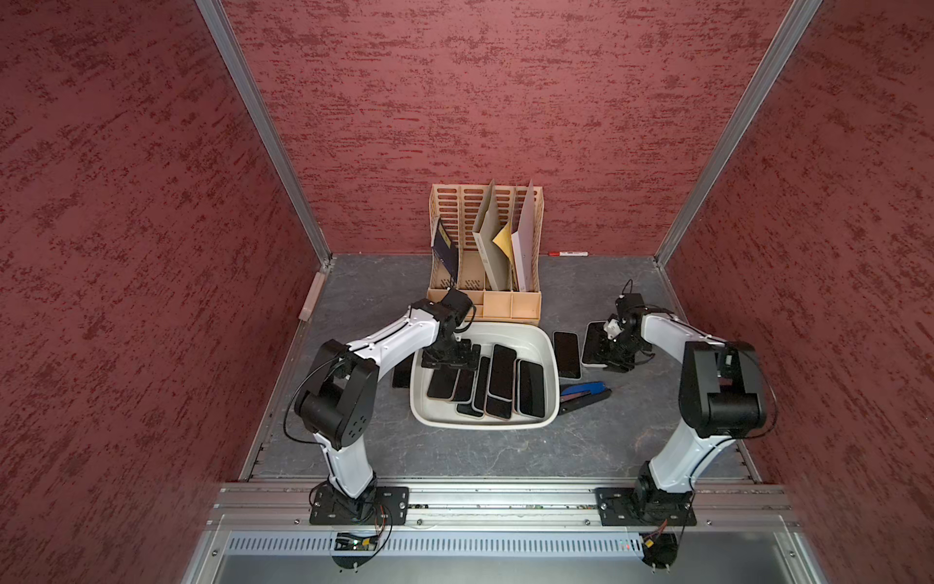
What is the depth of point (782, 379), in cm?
78.2
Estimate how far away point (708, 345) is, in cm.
52.8
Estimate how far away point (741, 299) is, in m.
0.907
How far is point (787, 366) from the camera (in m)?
0.769
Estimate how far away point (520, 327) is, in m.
0.968
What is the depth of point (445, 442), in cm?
84.4
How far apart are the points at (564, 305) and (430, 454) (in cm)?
58.9
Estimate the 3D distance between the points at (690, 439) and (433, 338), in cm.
45.0
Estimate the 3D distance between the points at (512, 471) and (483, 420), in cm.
13.0
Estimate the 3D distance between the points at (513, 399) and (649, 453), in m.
0.339
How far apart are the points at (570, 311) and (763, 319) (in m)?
0.470
